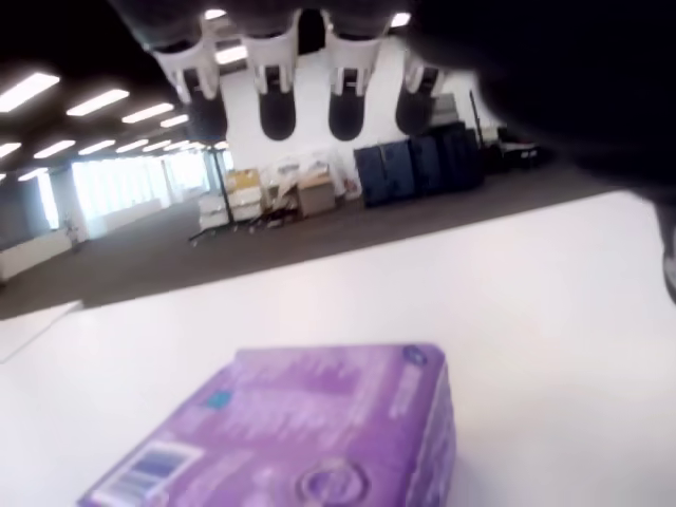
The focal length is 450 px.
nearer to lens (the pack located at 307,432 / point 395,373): The pack located at 307,432
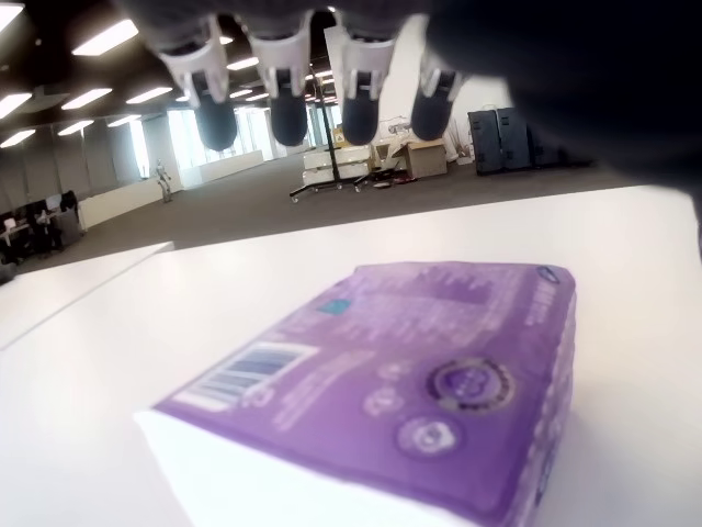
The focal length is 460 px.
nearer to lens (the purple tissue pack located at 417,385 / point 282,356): The purple tissue pack located at 417,385
